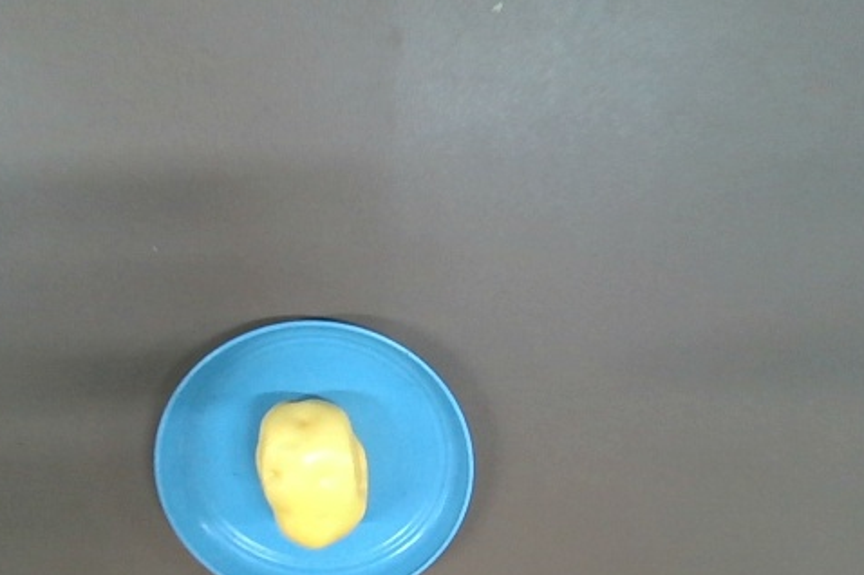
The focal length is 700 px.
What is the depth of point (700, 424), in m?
0.438
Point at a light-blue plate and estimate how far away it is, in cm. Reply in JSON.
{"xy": [407, 420], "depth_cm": 43.0}
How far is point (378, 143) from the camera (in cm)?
38.7
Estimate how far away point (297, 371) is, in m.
0.423
